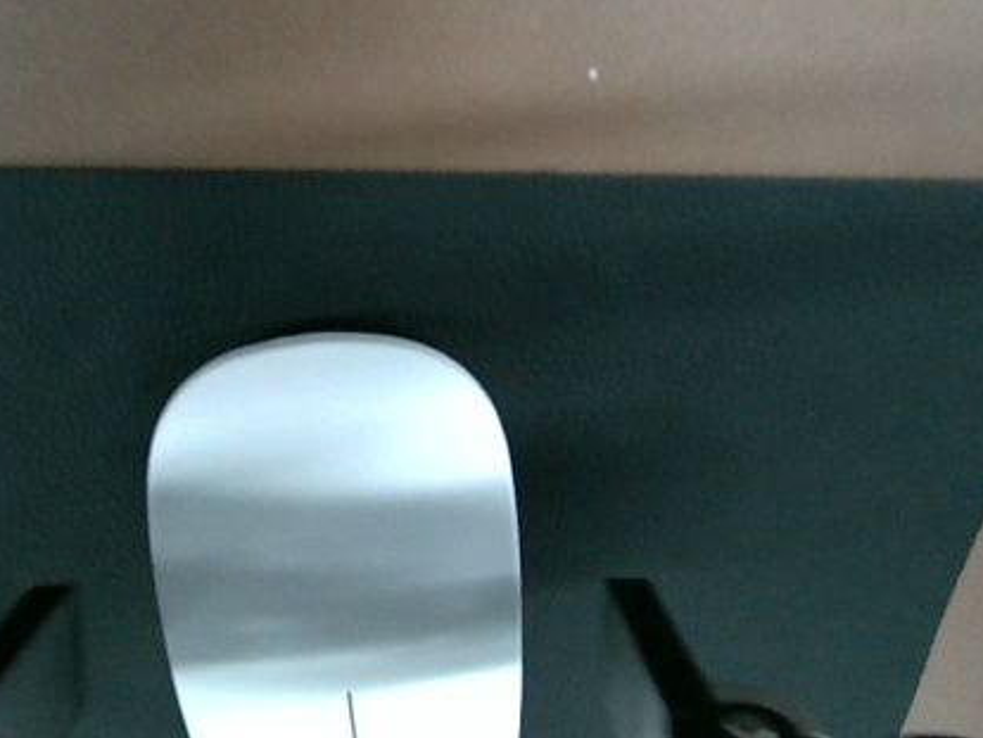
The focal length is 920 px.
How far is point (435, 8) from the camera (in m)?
0.130
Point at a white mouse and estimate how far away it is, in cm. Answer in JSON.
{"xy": [333, 568], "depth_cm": 14.7}
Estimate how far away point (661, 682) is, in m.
0.117
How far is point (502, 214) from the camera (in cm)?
14.4
